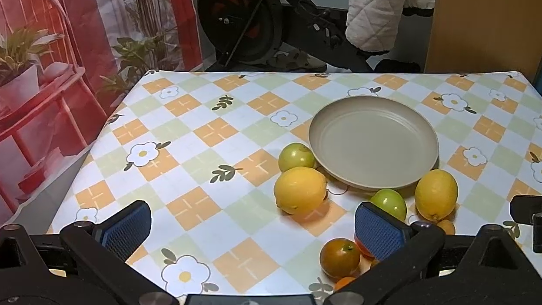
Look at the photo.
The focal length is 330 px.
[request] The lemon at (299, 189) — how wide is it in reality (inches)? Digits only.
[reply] 2.5
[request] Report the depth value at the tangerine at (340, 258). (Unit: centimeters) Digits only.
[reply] 30.1
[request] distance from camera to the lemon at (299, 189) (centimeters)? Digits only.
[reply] 36.8
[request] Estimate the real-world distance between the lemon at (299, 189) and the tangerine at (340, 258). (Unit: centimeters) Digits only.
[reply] 9.6
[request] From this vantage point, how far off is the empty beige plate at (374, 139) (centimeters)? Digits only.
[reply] 47.3
